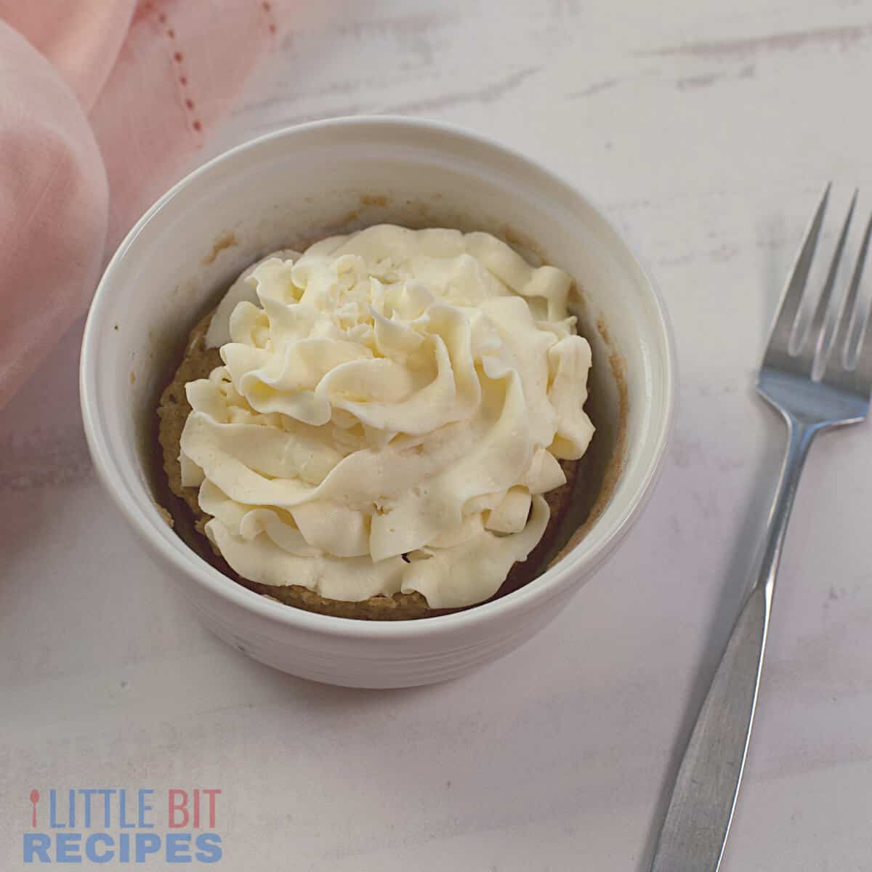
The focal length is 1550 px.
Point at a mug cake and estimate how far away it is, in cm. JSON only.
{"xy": [381, 423], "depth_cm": 23.2}
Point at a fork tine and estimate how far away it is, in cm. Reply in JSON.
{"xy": [823, 304], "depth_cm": 28.4}
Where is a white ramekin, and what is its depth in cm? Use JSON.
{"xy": [304, 213], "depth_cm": 26.6}
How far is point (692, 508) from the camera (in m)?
0.275
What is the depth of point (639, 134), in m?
0.312
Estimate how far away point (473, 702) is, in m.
0.258
